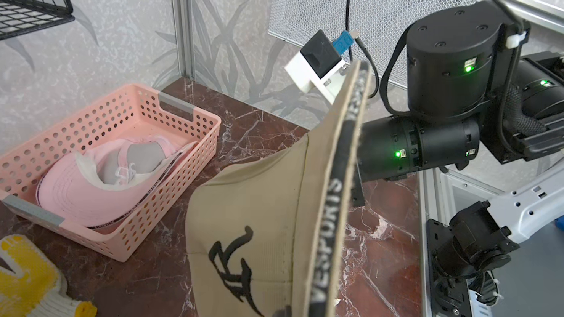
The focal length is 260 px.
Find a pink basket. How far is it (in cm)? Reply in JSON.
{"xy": [127, 114], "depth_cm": 54.3}
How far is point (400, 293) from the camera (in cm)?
45.6
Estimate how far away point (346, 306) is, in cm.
41.9
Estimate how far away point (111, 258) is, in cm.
38.5
